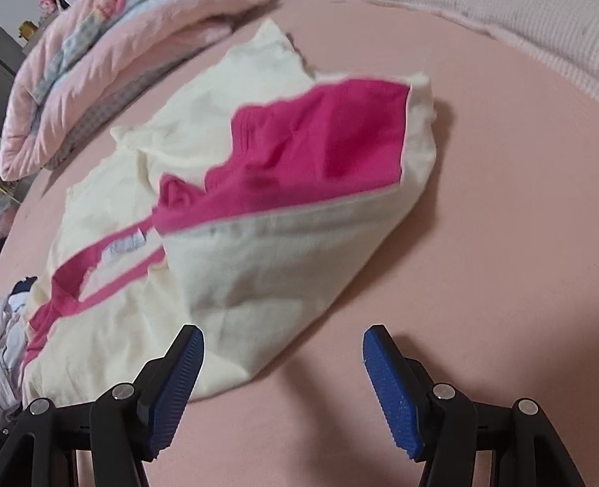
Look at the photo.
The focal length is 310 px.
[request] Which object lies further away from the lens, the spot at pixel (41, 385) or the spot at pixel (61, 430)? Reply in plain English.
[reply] Of the spot at pixel (41, 385) and the spot at pixel (61, 430), the more remote from the camera is the spot at pixel (41, 385).
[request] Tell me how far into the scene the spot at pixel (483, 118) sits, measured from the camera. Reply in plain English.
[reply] Along the camera's viewing axis, the spot at pixel (483, 118) is 6.5 in out.
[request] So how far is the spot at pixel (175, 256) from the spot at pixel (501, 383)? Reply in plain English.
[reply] Measured point to point, the spot at pixel (175, 256) and the spot at pixel (501, 383) are 6.1 in apart.
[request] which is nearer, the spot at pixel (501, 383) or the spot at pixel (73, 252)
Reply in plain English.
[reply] The nearer to the camera, of the spot at pixel (501, 383) and the spot at pixel (73, 252), is the spot at pixel (501, 383).
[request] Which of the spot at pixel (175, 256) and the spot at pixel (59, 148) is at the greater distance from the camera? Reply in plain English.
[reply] Between the spot at pixel (175, 256) and the spot at pixel (59, 148), the more distant from the lens is the spot at pixel (59, 148).
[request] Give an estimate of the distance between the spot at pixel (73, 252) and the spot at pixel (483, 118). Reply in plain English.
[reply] The straight-line distance between the spot at pixel (73, 252) and the spot at pixel (483, 118) is 19.1 in.
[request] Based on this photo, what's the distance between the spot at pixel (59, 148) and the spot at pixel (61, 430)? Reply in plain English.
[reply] A string stretched from the spot at pixel (59, 148) to the spot at pixel (61, 430) would measure 41.3 in.
